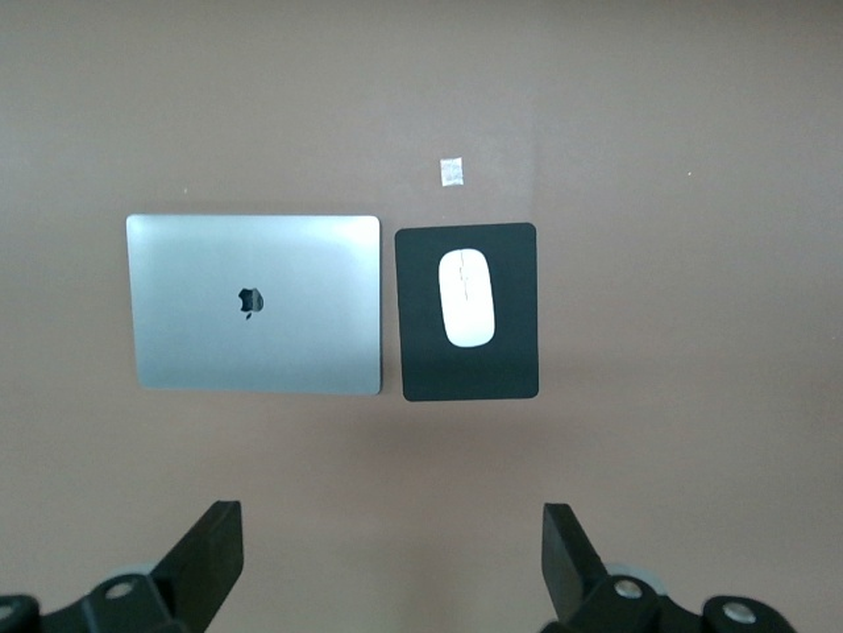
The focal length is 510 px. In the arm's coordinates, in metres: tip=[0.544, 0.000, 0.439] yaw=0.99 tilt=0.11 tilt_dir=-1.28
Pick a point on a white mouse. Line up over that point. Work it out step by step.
White mouse: at (464, 269)
Where the gripper would land: (444, 308)
Error right in the picture ≈ 0.024 m
Error up in the picture ≈ 0.046 m
Picture right, in the arm's axes = (cos(yaw), sin(yaw)) = (cos(0.99), sin(0.99)) = (0.549, 0.836)
Picture up, in the arm's axes = (-sin(yaw), cos(yaw)) = (-0.836, 0.549)
Move = error right × picture right + error up × picture up = 0.024 × (0.549, 0.836) + 0.046 × (-0.836, 0.549) = (-0.025, 0.045) m
Target = tip + move = (0.544, 0.000) + (-0.025, 0.045) = (0.519, 0.045) m
Length of the move = √((-0.025)² + 0.045²) = 0.051 m
Lined up already (within 0.02 m)? 0.051 ≥ 0.02, so no
